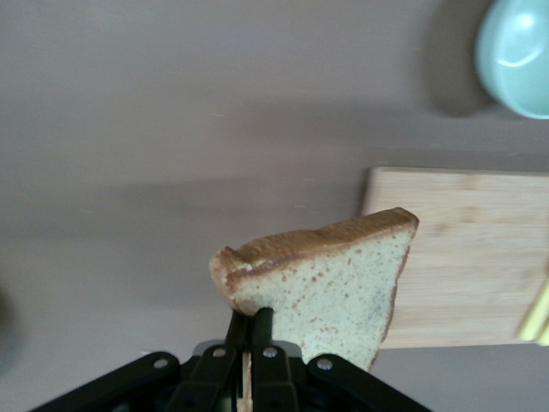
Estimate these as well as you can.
Q: is the camera less than 12 centimetres away from pixel (x=261, y=108)
Write 1 for yes and 0 for no.
A: 0
Q: Find the distance between pixel (x=389, y=291) and the cutting board @ (x=467, y=249). [cm] Round it. Tell me briefly.
A: I get 22 centimetres.
Q: Quick one: depth of the cutting board @ (x=467, y=249)? [cm] Round it. Tell me briefly.
A: About 37 centimetres.
Q: Next, the distance between pixel (x=261, y=108) and pixel (x=407, y=179). [cm] Round it. Tell me briefly.
A: 16 centimetres
Q: In the actual world, pixel (x=460, y=216) is how far from pixel (x=515, y=122)? [cm] Round it. Tell me briefly.
A: 11 centimetres or so.
Q: For my depth test, please say which of pixel (x=407, y=179) and pixel (x=389, y=291) is the farther object. Tell me briefly.
A: Pixel (x=407, y=179) sits farther back.
Q: So how far is pixel (x=284, y=167) from pixel (x=304, y=132)? [cm] Round it. Tell me briefly.
A: ~4 centimetres
Q: depth from camera for pixel (x=515, y=122)
[cm] Round it. Tell me briefly.
A: It's about 32 centimetres away.
